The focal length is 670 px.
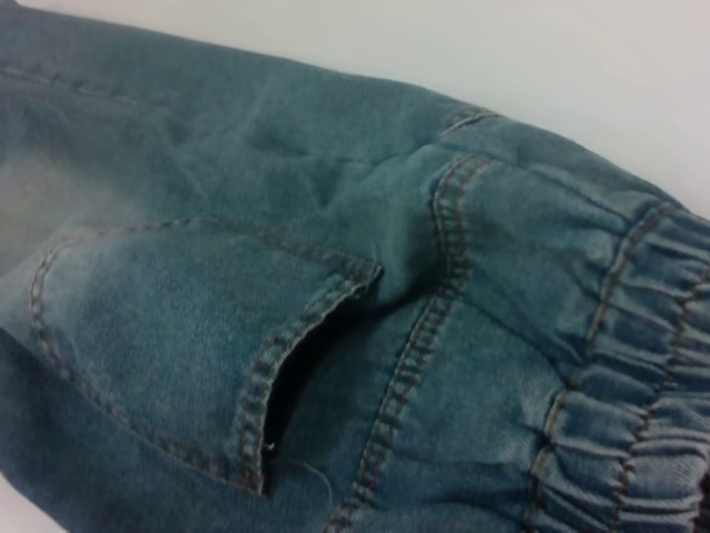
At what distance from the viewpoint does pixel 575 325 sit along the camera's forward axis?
0.651ft

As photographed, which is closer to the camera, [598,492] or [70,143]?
[598,492]

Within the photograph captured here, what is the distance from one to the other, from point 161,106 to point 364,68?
0.342 ft

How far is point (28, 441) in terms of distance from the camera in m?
0.29

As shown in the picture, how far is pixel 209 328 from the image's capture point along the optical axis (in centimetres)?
23.3

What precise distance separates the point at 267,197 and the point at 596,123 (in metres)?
0.14

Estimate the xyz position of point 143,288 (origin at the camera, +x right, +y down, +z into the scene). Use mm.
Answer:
(-82, 7, 252)

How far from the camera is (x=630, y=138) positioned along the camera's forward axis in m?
0.27

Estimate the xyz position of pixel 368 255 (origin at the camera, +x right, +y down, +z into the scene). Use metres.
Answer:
(0.002, -0.004, 0.243)

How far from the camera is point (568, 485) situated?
0.602 ft

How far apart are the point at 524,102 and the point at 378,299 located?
0.12 m

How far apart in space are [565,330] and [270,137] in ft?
0.53

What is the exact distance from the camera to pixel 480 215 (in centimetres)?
21.4

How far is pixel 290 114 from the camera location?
0.30 metres

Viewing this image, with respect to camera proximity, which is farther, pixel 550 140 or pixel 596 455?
pixel 550 140

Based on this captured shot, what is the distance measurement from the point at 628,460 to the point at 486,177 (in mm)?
93

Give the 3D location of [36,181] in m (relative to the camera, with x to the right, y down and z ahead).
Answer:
(-0.171, -0.046, 0.357)

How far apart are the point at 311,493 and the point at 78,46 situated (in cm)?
29.3

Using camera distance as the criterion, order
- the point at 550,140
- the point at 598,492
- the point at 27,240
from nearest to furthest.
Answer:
the point at 598,492
the point at 550,140
the point at 27,240

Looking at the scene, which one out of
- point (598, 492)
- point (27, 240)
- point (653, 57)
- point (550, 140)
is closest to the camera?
point (598, 492)

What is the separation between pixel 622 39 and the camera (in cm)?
28.6

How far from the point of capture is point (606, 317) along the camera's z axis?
0.637 ft

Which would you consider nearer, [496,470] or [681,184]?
[496,470]
